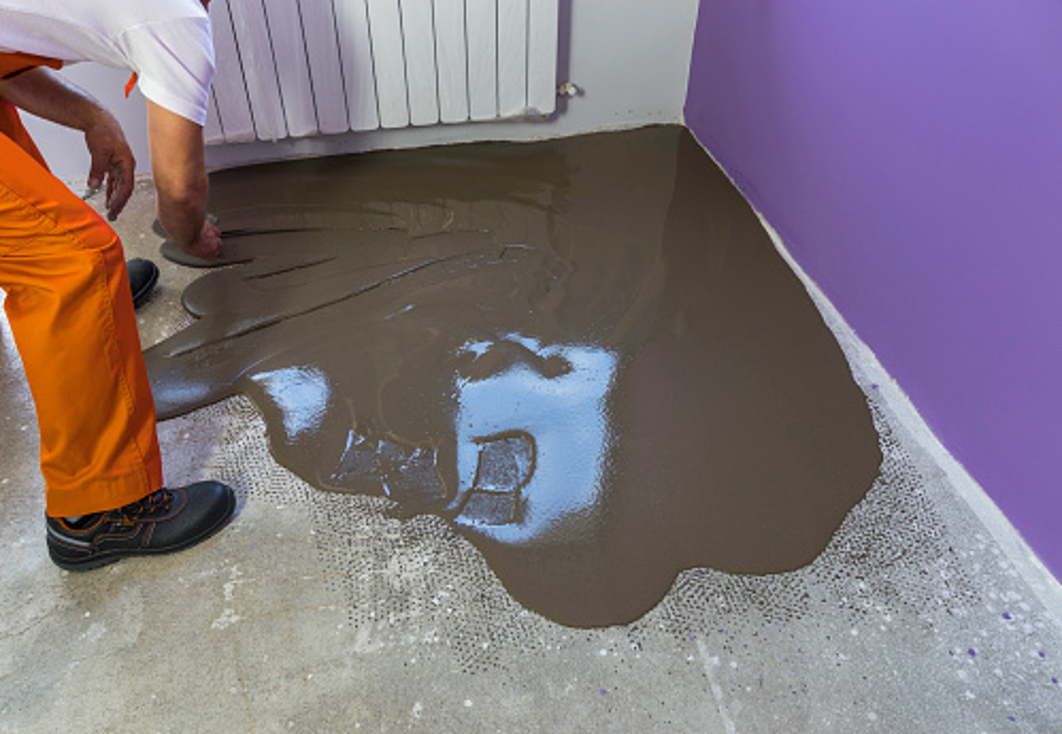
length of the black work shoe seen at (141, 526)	0.28 m
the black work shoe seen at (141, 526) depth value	1.52 m
